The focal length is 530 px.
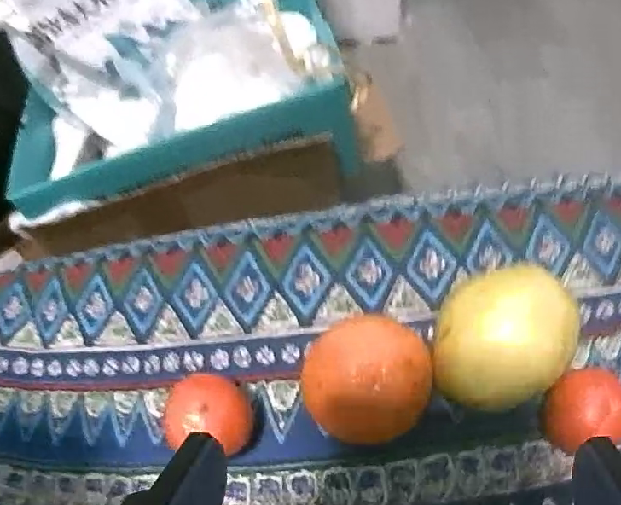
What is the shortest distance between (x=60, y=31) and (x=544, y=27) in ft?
3.518

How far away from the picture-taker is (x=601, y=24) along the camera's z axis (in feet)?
3.573

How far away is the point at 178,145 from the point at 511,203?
0.970 ft

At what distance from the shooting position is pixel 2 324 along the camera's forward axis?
12.84 inches

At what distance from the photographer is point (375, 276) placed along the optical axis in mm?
306

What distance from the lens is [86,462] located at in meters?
0.279

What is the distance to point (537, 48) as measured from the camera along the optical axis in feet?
3.423

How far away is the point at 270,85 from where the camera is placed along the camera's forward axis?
48.4cm

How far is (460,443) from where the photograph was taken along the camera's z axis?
0.257 meters

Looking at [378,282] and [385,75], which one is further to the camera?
[385,75]

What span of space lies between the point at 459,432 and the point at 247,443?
11.6cm

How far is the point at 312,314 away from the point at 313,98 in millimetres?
233

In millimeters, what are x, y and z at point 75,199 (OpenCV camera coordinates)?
(-232, -56, 480)

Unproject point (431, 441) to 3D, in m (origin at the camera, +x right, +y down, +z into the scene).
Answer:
(0.062, 0.100, 0.261)

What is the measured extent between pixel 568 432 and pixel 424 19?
45.64 inches

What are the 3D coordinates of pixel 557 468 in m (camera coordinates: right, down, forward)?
(0.127, 0.113, 0.236)

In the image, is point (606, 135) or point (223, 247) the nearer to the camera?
point (223, 247)

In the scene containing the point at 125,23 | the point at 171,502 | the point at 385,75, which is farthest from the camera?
the point at 385,75

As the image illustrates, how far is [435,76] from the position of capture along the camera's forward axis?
3.345ft

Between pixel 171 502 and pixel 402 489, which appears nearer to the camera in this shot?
pixel 171 502

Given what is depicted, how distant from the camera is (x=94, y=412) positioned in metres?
0.296

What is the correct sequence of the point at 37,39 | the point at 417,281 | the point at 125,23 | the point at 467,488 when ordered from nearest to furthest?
the point at 467,488 → the point at 417,281 → the point at 37,39 → the point at 125,23

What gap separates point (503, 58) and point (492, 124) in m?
0.235
